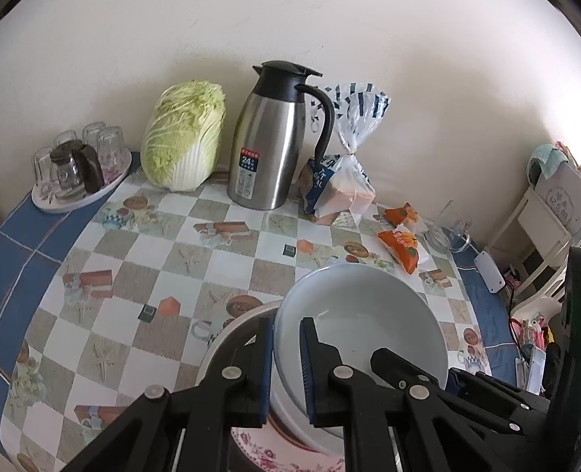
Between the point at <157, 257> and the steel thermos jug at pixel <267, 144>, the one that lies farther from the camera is the steel thermos jug at pixel <267, 144>.
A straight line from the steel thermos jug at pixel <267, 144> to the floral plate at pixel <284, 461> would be 43.5 centimeters long.
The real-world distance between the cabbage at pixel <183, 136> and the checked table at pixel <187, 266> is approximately 20.9 centimeters.
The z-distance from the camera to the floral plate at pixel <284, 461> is 16.1 centimeters.
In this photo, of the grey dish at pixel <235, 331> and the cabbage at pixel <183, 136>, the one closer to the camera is the grey dish.
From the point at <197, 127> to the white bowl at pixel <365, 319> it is 36.3 centimeters.
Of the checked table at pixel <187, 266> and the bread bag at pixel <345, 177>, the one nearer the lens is the checked table.
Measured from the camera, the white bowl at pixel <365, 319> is 15.4 centimeters away.
